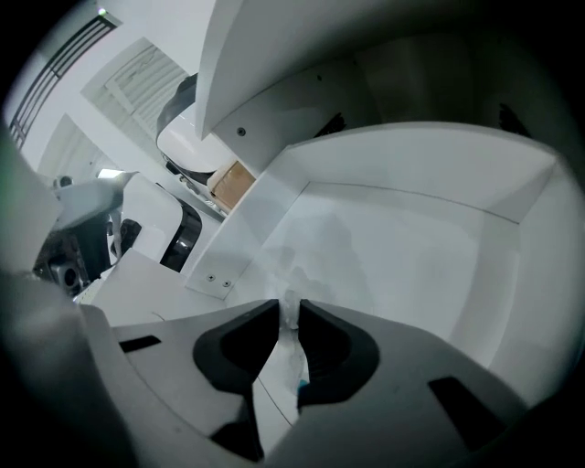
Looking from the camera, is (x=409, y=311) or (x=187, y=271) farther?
(x=187, y=271)

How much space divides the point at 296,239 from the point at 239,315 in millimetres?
143

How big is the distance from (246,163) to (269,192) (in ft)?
0.207

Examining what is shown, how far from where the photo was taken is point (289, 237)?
21.6 cm

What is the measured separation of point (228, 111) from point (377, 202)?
0.239 meters

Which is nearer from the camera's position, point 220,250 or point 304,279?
point 304,279

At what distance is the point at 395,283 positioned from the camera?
0.336ft

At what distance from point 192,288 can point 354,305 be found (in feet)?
0.773

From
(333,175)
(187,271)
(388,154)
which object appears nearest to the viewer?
(388,154)

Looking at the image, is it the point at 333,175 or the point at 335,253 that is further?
the point at 333,175

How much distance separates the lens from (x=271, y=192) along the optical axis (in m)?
0.224

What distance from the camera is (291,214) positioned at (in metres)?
0.242

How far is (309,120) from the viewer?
24.3 centimetres

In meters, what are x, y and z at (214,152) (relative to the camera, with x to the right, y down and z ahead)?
(-0.312, -0.322, 0.470)

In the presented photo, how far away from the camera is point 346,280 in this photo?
13.3cm

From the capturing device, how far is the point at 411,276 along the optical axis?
9.6cm

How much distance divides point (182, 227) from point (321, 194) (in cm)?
60.2

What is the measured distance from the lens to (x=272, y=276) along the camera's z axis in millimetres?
196

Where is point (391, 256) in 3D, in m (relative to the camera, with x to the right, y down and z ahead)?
(0.097, 0.024, 0.116)

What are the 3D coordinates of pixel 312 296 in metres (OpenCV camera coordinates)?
(0.023, 0.074, 0.147)

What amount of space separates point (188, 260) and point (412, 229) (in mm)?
698

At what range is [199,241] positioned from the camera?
551mm

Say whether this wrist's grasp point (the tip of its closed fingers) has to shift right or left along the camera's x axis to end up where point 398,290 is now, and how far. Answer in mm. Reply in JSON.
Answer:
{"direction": "right", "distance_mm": 101}

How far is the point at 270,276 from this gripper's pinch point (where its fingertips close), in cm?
9.6

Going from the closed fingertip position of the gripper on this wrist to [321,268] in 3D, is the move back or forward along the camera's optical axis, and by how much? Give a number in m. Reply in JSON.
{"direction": "forward", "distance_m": 0.051}

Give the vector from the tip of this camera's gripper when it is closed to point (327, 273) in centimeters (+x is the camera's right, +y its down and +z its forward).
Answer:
(4.8, -0.5, 4.3)

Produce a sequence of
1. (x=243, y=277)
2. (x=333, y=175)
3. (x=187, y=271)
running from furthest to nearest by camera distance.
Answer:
(x=187, y=271), (x=243, y=277), (x=333, y=175)
